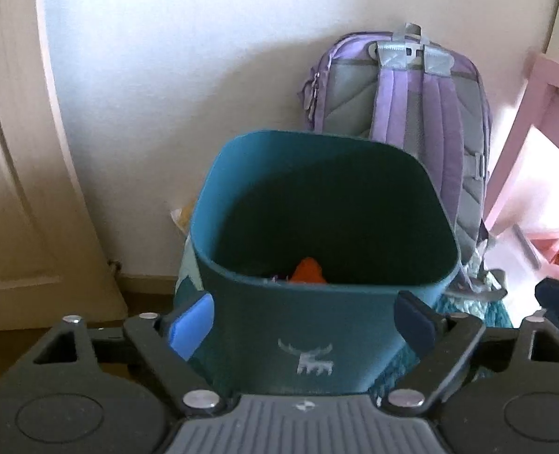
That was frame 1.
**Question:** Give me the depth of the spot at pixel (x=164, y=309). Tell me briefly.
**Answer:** The camera is 938 millimetres from the spot at pixel (x=164, y=309).

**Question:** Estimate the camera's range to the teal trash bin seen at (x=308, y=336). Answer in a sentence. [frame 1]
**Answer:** The teal trash bin seen at (x=308, y=336) sits about 265 millimetres away.

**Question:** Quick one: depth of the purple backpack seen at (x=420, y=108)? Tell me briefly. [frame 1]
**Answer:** Around 494 millimetres.

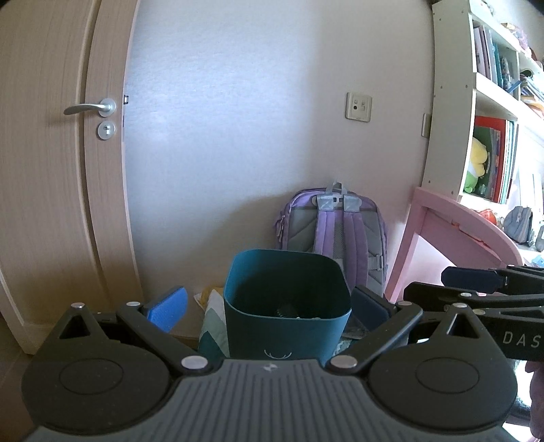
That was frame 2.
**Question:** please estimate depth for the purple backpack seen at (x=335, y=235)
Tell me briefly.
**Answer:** It's 682 millimetres away.

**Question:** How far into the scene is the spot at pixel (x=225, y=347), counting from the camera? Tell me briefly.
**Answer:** 598 millimetres or so.

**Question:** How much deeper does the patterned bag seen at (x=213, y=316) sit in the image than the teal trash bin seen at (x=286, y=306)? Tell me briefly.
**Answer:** Something like 134 millimetres.

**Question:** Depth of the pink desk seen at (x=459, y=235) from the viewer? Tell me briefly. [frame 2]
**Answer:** Looks like 567 millimetres.

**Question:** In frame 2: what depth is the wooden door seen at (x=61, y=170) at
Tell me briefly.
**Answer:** Roughly 516 millimetres from the viewpoint.

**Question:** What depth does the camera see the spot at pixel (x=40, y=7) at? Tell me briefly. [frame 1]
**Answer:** Roughly 362 millimetres.

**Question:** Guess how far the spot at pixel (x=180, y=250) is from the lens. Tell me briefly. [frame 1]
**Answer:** Roughly 855 millimetres from the viewpoint.

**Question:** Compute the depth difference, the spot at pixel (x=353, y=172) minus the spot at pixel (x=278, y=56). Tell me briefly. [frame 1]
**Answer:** -140 millimetres, approximately.

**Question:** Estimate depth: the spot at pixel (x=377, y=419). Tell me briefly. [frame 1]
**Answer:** Maybe 55 millimetres.

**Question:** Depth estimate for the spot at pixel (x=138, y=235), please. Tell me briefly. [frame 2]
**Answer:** The spot at pixel (x=138, y=235) sits about 769 millimetres away.

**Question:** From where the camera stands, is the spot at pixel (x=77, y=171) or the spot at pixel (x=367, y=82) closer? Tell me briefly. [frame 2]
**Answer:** The spot at pixel (x=77, y=171) is closer.

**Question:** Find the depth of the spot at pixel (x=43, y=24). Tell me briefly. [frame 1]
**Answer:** 386 millimetres, roughly.

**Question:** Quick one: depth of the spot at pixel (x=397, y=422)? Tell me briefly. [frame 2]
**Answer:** Somewhere near 36 millimetres.

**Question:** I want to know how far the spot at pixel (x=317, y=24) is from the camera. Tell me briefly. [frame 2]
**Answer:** 564 millimetres, roughly.

